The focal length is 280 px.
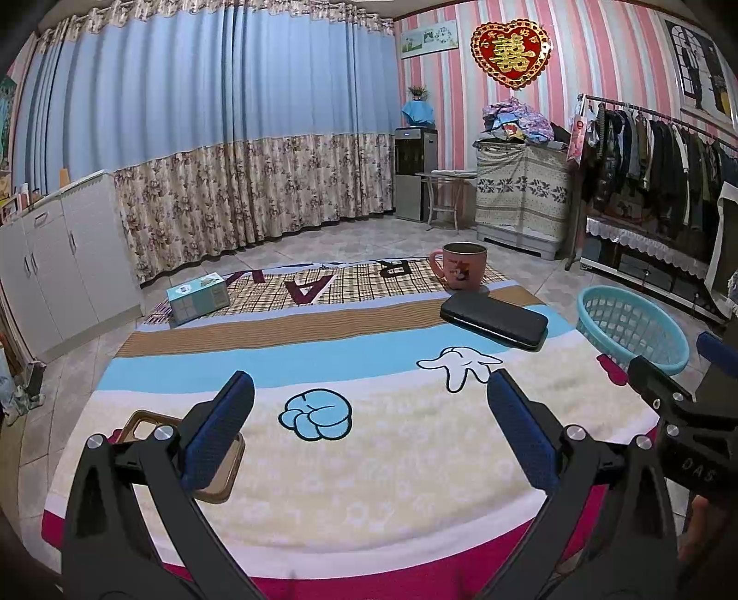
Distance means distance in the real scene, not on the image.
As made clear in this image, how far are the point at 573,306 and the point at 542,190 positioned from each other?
3.164 ft

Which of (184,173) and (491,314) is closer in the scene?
(491,314)

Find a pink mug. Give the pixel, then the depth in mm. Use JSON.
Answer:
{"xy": [461, 273], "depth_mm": 452}

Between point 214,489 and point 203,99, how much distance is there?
8.234 feet

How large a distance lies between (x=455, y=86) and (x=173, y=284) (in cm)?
318.0

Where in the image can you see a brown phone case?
(222,471)

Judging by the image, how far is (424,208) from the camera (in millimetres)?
2896

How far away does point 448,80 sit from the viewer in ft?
7.54

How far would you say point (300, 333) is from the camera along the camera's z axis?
0.38 metres

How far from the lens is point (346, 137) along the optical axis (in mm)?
2590

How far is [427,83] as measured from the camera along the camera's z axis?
8.154 feet

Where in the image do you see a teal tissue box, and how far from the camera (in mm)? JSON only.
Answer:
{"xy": [199, 298], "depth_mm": 419}

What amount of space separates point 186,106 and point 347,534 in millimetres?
2549

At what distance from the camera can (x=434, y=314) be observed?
414 mm

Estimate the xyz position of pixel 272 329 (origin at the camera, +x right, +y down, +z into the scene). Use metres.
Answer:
(-0.139, 0.051, 0.393)

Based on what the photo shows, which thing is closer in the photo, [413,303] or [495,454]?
[495,454]

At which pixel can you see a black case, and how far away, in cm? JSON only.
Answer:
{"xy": [496, 319], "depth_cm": 36.5}

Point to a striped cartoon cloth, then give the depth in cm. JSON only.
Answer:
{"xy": [369, 453], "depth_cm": 21.4}

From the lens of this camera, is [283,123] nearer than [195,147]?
No

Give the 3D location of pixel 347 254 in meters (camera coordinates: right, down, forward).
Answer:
(-0.158, -0.293, 2.102)

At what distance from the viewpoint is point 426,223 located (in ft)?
9.43

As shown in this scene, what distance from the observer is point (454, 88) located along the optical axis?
2305 mm
